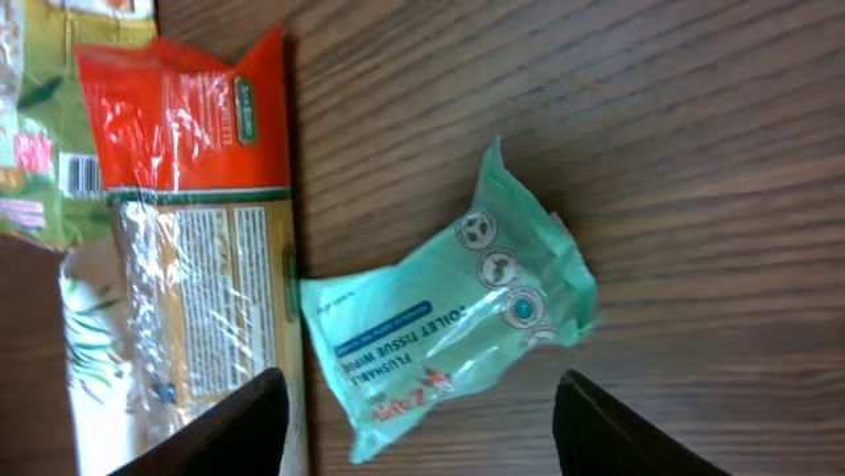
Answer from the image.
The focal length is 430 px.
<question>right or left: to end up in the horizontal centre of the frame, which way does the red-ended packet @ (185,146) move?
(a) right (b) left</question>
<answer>(a) right</answer>
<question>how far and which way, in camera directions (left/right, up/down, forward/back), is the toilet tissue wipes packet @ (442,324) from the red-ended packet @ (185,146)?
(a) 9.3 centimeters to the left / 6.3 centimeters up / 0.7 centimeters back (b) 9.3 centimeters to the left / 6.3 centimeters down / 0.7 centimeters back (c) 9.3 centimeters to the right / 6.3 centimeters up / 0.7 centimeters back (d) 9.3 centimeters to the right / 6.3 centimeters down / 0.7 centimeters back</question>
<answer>(d) 9.3 centimeters to the right / 6.3 centimeters down / 0.7 centimeters back</answer>
